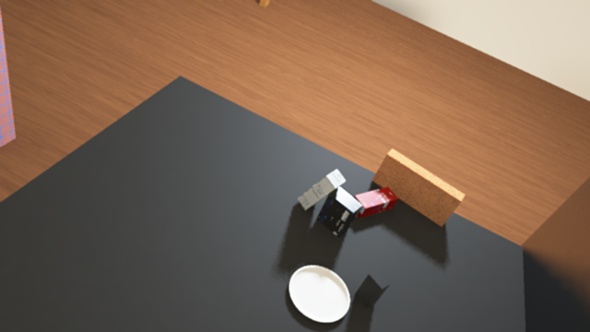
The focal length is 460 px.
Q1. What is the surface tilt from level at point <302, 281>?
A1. 2 degrees

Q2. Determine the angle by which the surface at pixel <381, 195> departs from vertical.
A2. 90 degrees

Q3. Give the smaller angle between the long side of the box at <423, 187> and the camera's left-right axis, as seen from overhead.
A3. 33 degrees

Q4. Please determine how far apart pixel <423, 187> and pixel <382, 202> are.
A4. 0.133 meters

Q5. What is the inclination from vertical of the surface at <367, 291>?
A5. 0 degrees

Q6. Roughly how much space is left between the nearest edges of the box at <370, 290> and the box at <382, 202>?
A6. 0.220 meters

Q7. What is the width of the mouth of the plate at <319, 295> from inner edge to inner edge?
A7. 0.130 meters

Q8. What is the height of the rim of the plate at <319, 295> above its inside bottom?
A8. 0.008 meters

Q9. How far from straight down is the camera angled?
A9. 51 degrees

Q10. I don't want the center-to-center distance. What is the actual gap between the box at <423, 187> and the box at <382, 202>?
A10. 0.035 meters

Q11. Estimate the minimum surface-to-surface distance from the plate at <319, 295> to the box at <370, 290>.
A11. 0.020 meters

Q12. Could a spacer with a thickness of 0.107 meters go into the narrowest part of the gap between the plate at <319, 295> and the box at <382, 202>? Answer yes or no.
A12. yes

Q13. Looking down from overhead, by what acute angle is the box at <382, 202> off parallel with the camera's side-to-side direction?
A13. 32 degrees

